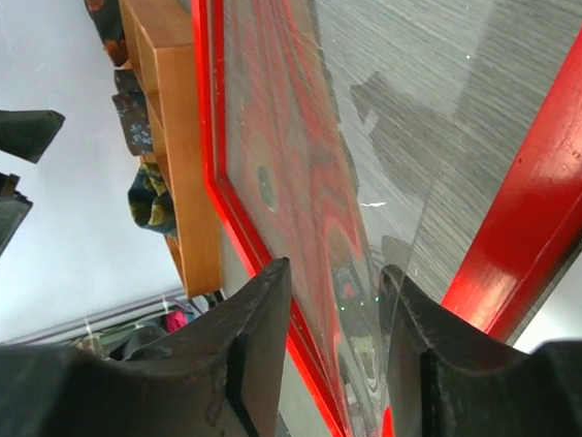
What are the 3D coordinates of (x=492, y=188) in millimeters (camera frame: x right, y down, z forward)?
(70, -10, 148)

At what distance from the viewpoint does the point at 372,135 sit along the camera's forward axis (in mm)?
209

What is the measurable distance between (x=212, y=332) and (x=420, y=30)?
0.133 metres

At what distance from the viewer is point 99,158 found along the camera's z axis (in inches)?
28.61

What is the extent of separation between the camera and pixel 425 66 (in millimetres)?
163

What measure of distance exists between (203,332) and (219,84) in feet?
1.126

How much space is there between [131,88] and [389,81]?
0.419 meters

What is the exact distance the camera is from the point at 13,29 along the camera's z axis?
1.870 ft

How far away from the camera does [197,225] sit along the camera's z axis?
1.776 ft

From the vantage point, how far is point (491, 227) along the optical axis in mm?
127

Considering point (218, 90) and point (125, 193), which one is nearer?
point (218, 90)

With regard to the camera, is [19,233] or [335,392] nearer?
[335,392]

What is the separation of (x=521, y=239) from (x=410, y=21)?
0.096 metres

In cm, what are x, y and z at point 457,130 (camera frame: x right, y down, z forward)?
(6.1, -3.2, 15.6)

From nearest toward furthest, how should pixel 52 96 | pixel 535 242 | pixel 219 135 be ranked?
pixel 535 242, pixel 219 135, pixel 52 96

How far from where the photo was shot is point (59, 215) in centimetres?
76.5

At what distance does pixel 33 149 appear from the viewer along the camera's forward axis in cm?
43.5

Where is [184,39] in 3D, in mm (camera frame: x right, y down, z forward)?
(-93, -159, 407)

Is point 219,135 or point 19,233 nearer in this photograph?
point 219,135

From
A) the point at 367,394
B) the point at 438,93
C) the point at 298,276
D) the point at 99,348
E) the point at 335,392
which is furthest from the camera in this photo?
the point at 99,348

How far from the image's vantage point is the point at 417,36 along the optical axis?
16.3cm

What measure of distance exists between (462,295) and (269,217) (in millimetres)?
243

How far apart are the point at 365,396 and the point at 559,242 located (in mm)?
200
